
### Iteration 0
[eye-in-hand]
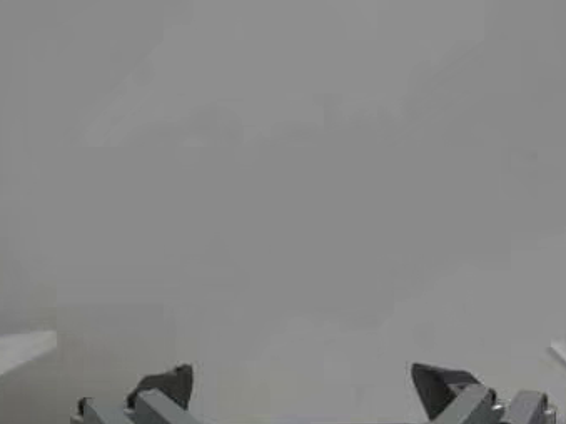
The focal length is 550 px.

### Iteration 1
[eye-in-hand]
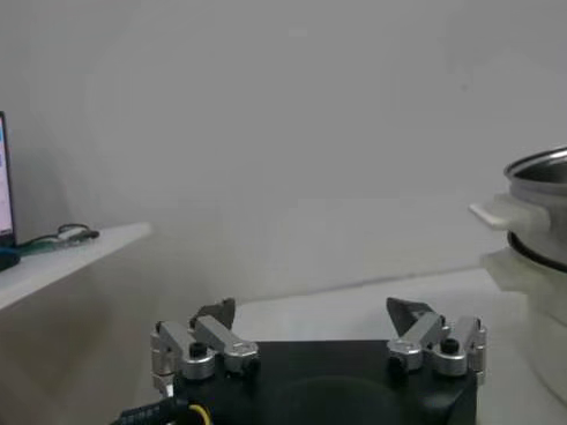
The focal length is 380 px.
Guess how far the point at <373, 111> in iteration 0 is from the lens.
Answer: 663 millimeters

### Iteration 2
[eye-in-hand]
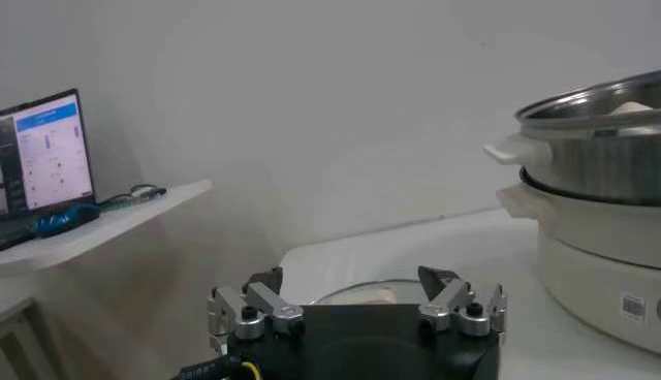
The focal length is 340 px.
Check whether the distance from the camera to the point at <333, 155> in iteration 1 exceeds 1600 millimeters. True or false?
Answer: false

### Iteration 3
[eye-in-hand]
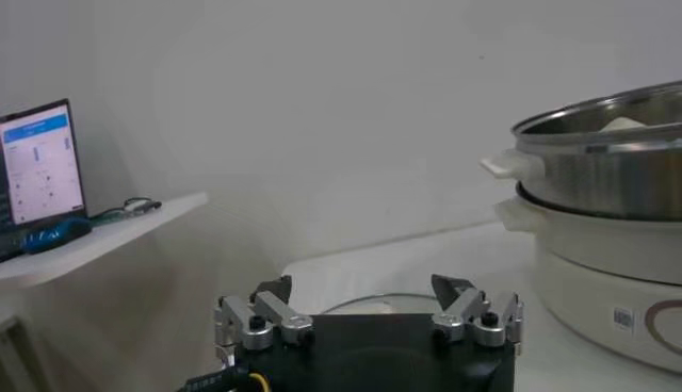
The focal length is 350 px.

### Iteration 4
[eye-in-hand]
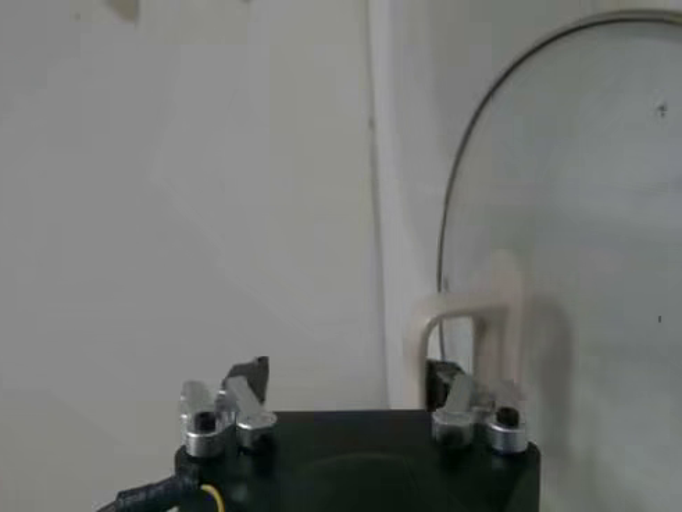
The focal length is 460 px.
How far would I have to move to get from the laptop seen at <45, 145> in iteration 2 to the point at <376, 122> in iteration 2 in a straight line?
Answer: 724 millimeters
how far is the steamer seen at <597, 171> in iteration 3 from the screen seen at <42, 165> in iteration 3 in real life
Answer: 956 millimeters
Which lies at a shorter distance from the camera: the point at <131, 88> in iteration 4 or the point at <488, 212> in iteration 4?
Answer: the point at <488, 212> in iteration 4
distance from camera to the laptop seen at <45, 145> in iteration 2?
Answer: 739 millimeters
